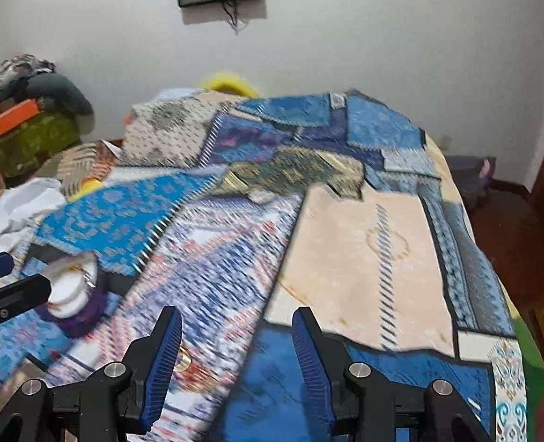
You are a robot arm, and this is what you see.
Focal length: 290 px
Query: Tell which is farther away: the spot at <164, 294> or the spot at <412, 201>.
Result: the spot at <412, 201>
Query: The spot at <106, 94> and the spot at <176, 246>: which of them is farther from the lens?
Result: the spot at <106, 94>
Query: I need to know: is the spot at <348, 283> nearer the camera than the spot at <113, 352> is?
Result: no
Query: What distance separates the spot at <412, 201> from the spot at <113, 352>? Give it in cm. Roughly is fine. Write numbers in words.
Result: forty centimetres
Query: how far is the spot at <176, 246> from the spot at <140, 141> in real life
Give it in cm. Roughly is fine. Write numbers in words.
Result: forty-three centimetres
